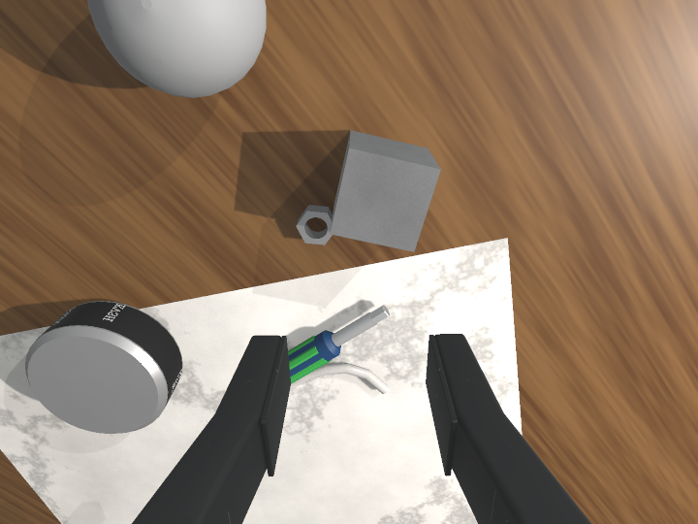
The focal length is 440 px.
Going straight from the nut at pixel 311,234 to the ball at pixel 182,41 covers 12.0cm.
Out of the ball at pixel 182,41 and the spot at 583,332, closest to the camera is the ball at pixel 182,41.
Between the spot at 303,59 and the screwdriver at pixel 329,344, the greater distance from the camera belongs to the screwdriver at pixel 329,344.
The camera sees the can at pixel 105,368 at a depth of 26.1cm.
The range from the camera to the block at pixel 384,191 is 20.2cm.
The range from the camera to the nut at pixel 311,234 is 25.2cm.
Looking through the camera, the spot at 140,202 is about 25.1cm away.
